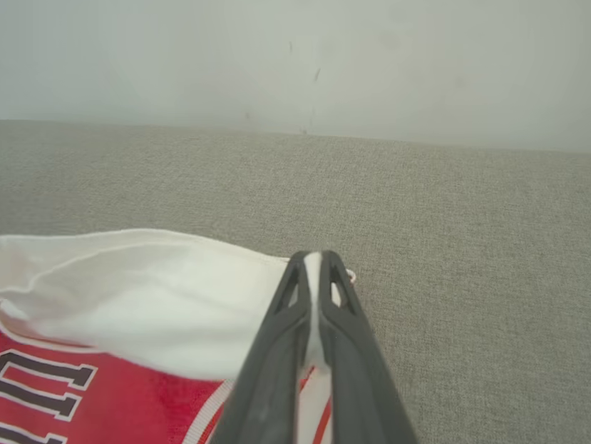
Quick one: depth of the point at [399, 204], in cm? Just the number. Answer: 25.2
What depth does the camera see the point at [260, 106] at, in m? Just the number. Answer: 0.525
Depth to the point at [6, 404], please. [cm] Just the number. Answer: 17.9
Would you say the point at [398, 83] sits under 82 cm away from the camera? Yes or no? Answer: Yes.
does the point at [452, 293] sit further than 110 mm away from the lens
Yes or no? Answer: Yes.
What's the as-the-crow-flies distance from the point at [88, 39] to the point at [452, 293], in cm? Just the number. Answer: 60.2
